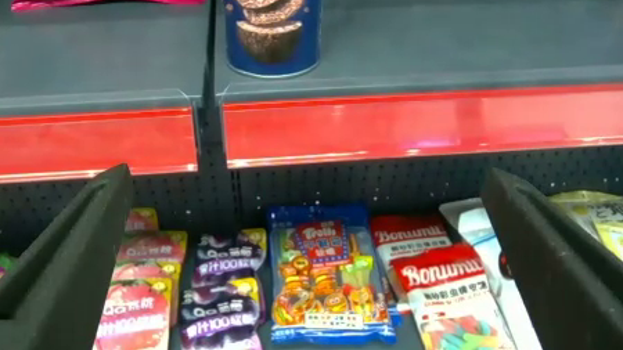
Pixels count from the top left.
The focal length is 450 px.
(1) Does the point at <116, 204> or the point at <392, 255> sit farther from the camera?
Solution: Checking the point at <116, 204> against the point at <392, 255>, the farther from the camera turns out to be the point at <392, 255>.
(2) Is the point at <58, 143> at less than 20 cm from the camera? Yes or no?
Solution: No.
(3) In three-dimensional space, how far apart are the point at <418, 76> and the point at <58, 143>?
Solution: The Euclidean distance from the point at <418, 76> to the point at <58, 143> measures 22.7 cm.
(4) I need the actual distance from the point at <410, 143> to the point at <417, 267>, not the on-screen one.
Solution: A straight line from the point at <410, 143> to the point at <417, 267> would be 39.5 cm long.
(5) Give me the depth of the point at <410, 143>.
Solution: In camera coordinates, the point at <410, 143> has a depth of 29.3 cm.
